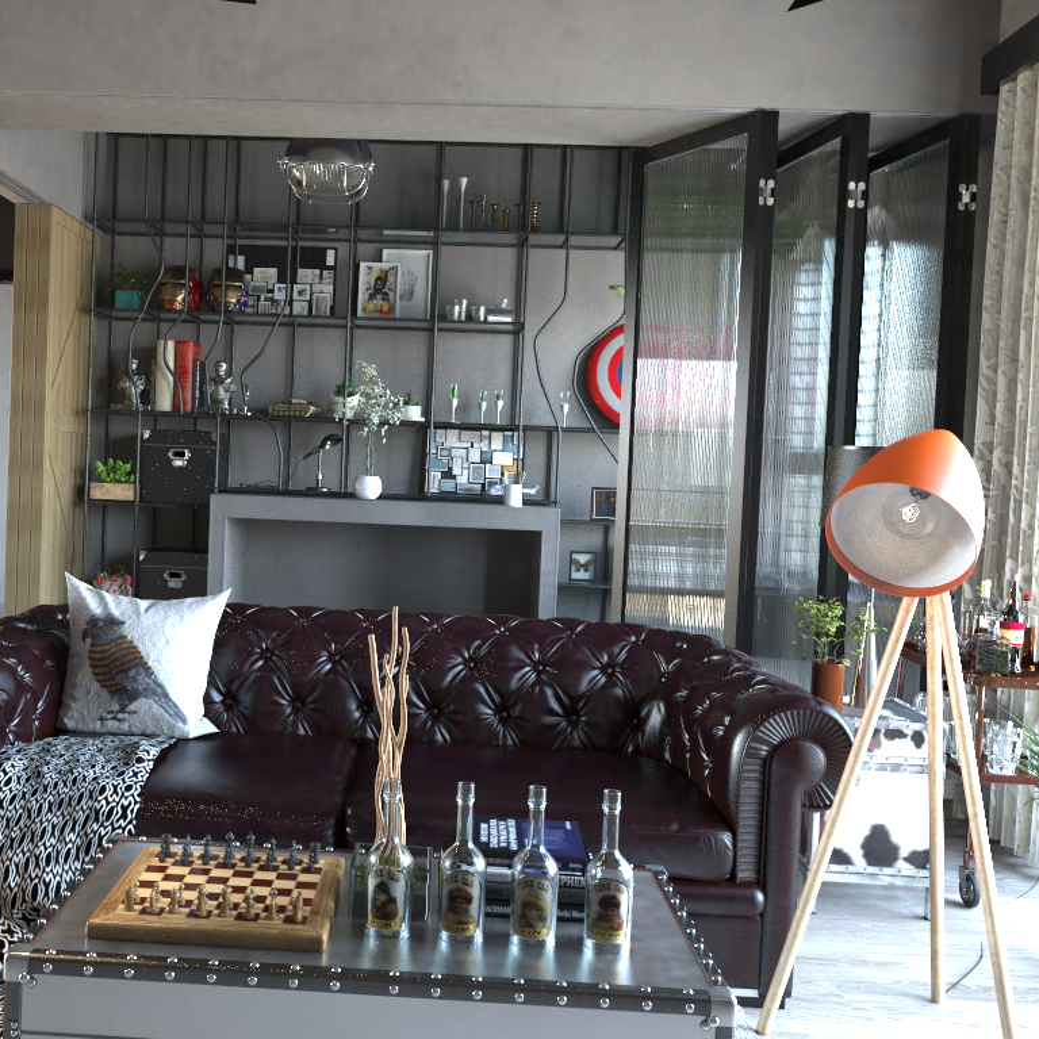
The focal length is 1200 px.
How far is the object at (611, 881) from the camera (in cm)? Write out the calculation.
Edge pixels: (611, 788), (608, 953)
True size: about 30.2 cm
Size in the image = sqrt((611 - 608)^2 + (953 - 788)^2) = 165 px
Distance from the camera = focal length * true size / size in the image = 1200 * 30.2 / 165 = 219.6 cm
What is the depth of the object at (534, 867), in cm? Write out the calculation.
Edge pixels: (534, 784), (534, 948)
True size: about 30.0 cm
Size in the image = 948 - 784 = 164 px
Distance from the camera = focal length * true size / size in the image = 1200 * 30.0 / 164 = 219.5 cm
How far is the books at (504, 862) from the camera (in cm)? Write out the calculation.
Edge pixels: (480, 852), (587, 855)
True size: about 21.8 cm
Size in the image = sqrt((587 - 480)^2 + (855 - 852)^2) = 107 px
Distance from the camera = focal length * true size / size in the image = 1200 * 21.8 / 107 = 244.5 cm
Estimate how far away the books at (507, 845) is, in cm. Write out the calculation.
Edge pixels: (475, 845), (587, 851)
True size: about 22.8 cm
Size in the image = sqrt((587 - 475)^2 + (851 - 845)^2) = 112 px
Distance from the camera = focal length * true size / size in the image = 1200 * 22.8 / 112 = 244.3 cm
